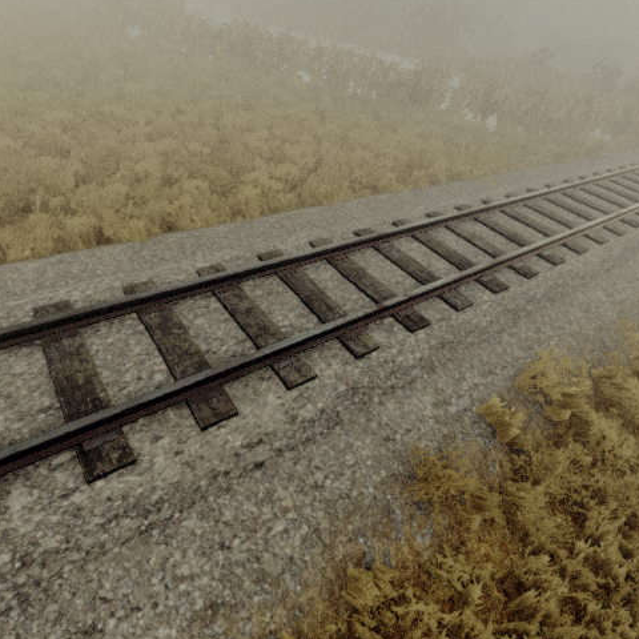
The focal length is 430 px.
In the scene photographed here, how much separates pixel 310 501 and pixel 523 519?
2.26m

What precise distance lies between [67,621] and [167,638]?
0.72 m

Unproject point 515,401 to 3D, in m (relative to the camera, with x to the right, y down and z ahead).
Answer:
(2.55, 1.04, 5.68)

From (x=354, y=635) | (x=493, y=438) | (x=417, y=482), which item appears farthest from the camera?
(x=493, y=438)

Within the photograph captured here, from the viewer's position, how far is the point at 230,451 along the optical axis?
4.29m

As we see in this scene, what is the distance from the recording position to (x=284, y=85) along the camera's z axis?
56.2ft

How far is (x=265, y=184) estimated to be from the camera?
30.2 feet

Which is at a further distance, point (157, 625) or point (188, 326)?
point (188, 326)

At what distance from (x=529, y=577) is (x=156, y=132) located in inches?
467

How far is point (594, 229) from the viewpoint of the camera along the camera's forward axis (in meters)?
9.76

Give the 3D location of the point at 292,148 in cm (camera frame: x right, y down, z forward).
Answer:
(-73, -453, 1085)

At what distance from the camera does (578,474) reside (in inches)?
206

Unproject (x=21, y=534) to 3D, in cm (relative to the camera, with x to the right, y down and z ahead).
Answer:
(-230, 164, 344)

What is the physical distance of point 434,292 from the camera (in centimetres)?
672

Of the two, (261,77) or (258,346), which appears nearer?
(258,346)

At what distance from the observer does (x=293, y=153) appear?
1084cm

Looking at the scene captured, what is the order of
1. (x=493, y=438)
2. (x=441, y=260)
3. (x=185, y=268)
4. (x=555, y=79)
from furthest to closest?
(x=555, y=79)
(x=441, y=260)
(x=185, y=268)
(x=493, y=438)

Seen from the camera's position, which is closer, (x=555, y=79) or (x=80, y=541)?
(x=80, y=541)

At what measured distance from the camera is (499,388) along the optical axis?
5737 millimetres

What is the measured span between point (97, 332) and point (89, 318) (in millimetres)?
193

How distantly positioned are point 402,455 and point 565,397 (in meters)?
2.58

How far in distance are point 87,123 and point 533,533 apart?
12.4 metres

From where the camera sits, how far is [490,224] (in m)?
9.08
